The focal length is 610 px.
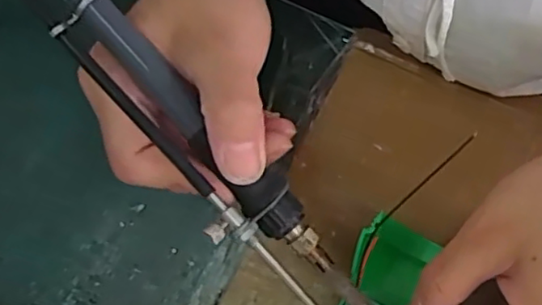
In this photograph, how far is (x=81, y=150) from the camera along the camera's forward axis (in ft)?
1.118

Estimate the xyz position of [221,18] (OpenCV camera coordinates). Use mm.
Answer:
(-17, -51, 252)

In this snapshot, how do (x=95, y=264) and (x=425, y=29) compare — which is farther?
(x=95, y=264)

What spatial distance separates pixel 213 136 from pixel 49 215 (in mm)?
135

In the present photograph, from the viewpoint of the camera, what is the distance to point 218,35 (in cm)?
24.7

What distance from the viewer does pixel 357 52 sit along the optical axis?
0.325 metres

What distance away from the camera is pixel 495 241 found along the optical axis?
0.216 meters

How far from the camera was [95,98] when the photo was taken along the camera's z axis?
255 mm

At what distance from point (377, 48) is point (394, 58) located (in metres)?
0.011

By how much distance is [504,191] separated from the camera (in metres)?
0.223

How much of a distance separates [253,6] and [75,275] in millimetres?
161

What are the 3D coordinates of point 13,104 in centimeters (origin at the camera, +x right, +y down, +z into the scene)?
(-12.8, -2.3, 35.2)

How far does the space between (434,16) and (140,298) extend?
196 mm

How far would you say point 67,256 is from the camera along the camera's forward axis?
0.327 metres

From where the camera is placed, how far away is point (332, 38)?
334mm

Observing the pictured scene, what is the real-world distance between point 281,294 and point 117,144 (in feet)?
0.345

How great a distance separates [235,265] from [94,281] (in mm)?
70

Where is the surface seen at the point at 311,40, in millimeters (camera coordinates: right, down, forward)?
(24, -59, 336)

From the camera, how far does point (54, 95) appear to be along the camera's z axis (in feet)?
1.150
